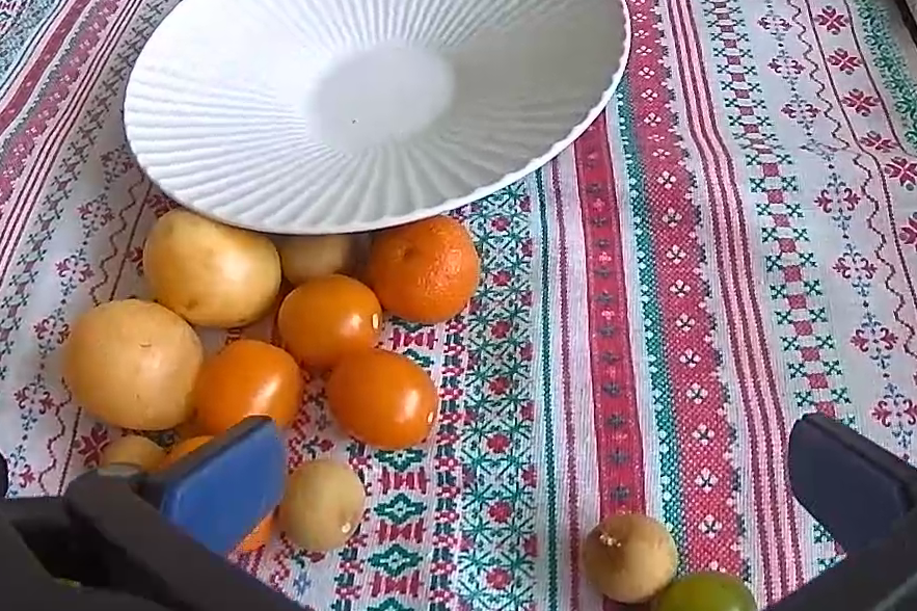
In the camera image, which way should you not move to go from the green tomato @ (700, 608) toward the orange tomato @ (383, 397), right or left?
right

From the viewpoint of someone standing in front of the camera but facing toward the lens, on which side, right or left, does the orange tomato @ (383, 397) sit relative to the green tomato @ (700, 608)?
right

